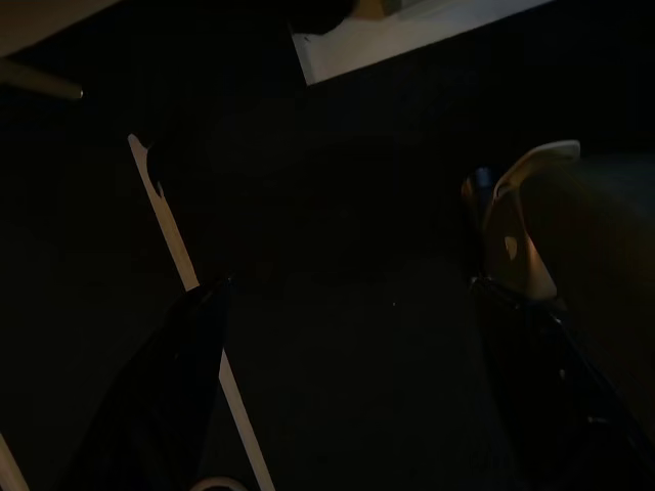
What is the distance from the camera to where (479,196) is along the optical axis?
1.752 feet

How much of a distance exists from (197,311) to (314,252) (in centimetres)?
50.4

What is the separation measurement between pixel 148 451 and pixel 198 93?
0.580 m

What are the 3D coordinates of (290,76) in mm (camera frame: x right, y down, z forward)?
(-56, -216, 544)

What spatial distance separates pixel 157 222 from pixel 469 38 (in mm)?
501

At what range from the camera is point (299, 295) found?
609 millimetres

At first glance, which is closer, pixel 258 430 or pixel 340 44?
pixel 340 44

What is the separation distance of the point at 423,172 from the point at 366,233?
0.111 meters

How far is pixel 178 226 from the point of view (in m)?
0.624

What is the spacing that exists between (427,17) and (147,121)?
15.88 inches

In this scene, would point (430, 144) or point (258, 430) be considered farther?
point (258, 430)

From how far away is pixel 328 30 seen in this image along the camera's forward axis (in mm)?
519

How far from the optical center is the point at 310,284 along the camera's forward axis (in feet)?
1.973

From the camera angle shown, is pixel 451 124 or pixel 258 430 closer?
pixel 451 124

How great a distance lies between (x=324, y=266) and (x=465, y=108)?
278 millimetres

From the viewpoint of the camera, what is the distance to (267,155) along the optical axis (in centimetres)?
57.6

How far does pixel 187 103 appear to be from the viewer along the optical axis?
0.579 metres

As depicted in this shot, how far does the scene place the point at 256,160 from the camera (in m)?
0.580

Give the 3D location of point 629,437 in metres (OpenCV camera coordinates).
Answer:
(0.043, 0.029, 0.060)

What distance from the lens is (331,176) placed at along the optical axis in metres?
0.567

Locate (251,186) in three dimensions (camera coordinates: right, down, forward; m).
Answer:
(-0.116, -0.077, 0.592)
